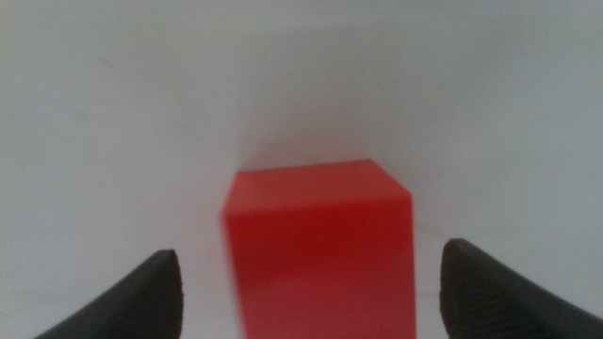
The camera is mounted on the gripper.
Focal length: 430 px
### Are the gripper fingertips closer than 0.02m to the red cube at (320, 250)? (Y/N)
Y

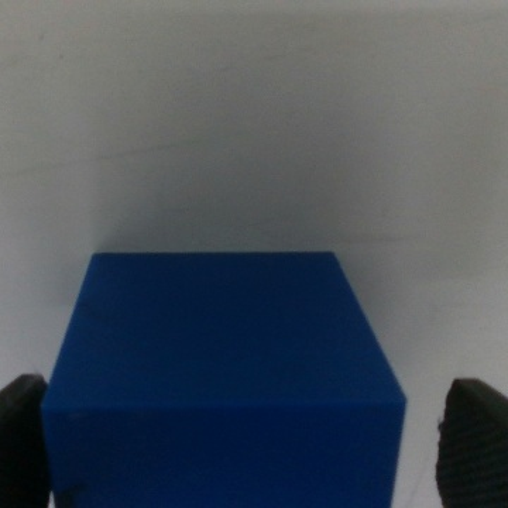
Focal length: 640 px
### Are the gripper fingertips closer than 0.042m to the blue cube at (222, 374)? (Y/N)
Y

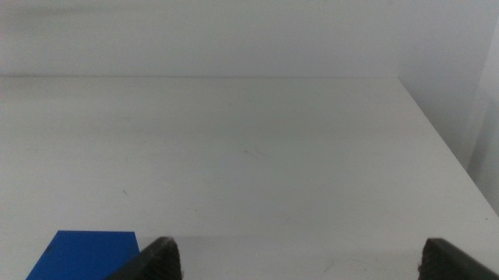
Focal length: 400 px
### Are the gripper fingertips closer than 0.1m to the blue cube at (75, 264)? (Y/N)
N

